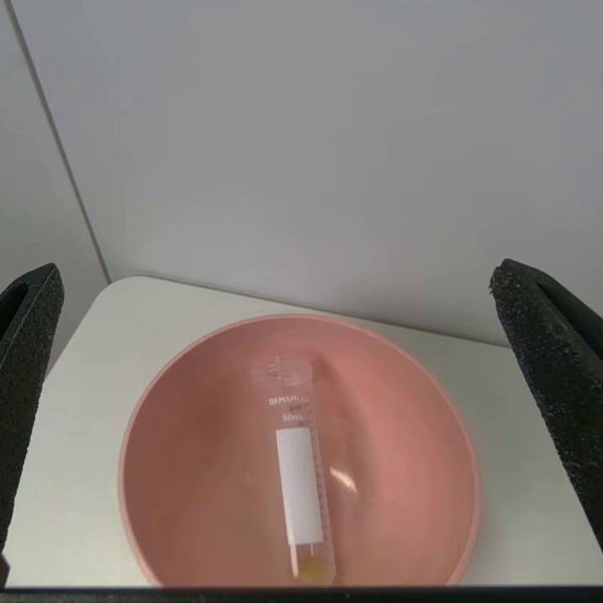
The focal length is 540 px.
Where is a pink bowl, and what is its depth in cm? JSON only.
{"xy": [198, 466], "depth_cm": 28.2}
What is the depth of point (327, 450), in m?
0.295
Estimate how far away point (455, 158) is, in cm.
25.9
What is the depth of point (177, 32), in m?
0.253
